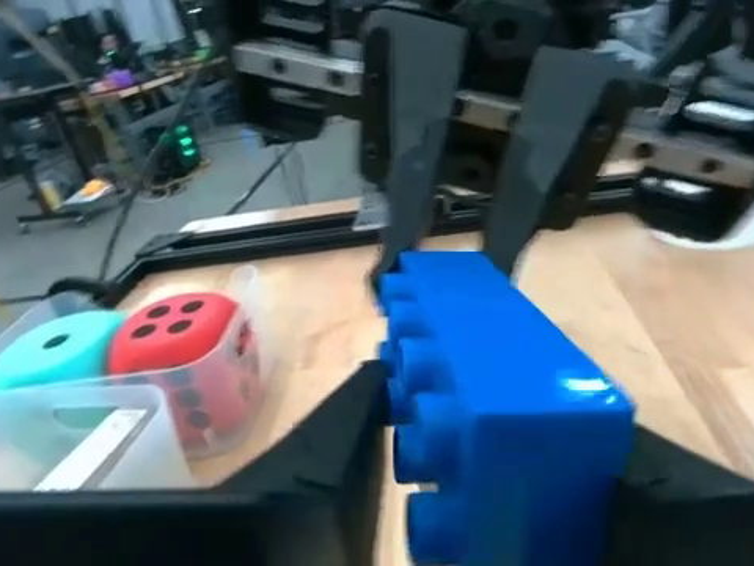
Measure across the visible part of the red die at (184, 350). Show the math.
Actual span ≈ 10.6 cm
Opposite edges: (141, 310), (249, 410)
Span in the image = √((249 − 141)² + (410 − 310)²) = 147 px
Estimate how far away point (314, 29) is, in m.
0.168
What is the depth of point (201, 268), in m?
0.641
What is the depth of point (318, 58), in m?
0.168
